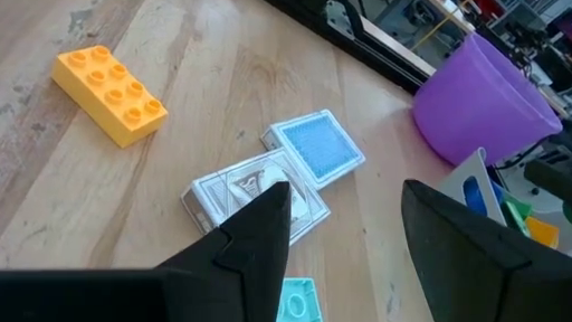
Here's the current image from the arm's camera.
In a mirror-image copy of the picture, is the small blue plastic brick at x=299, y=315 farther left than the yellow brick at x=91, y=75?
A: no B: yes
B: yes
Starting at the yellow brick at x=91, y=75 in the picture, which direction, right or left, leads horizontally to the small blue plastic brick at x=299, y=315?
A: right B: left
A: right
